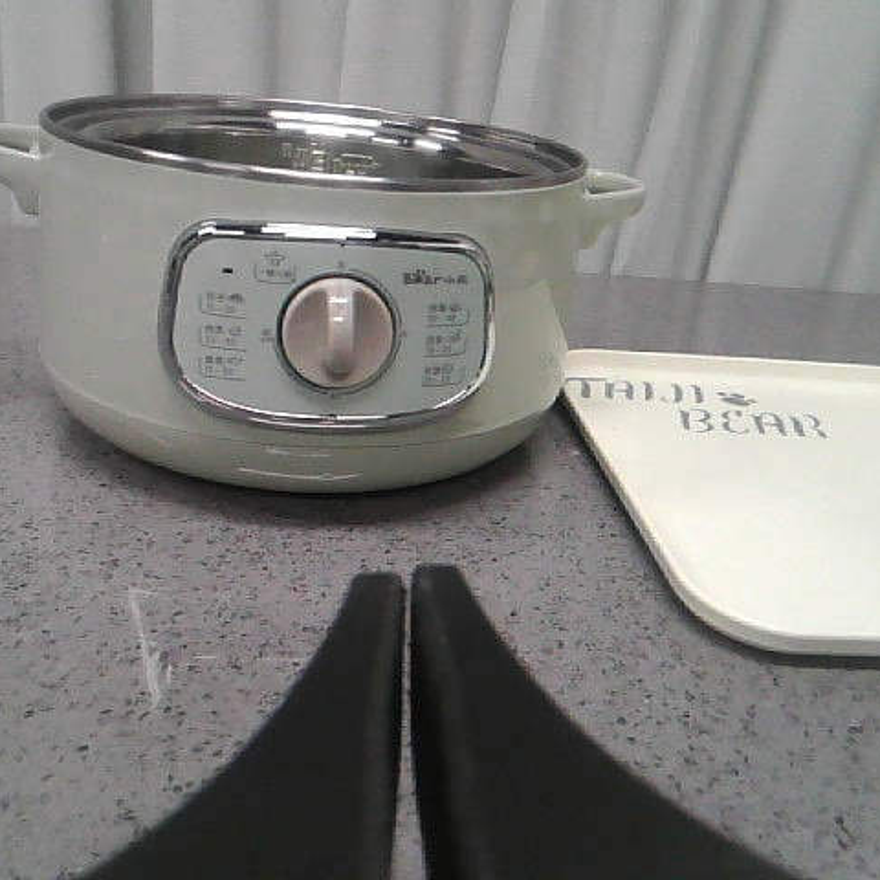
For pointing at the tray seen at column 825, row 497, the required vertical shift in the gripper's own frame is down.
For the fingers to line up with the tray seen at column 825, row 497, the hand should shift 19.6 centimeters right.
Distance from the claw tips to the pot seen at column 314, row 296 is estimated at 20.0 centimeters.
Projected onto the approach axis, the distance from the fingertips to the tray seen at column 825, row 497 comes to 26.2 centimeters.
